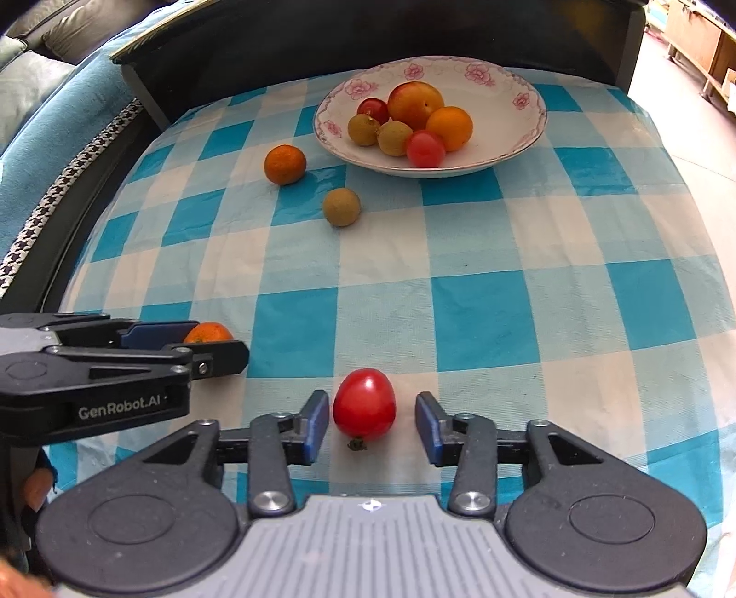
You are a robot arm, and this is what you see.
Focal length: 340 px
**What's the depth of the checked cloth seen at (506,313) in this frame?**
About 7.0 inches.

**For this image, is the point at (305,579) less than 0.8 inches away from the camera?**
No.

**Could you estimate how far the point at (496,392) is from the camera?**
About 6.4 inches.

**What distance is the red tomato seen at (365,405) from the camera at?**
About 5.2 inches.

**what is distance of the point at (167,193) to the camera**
About 11.3 inches.

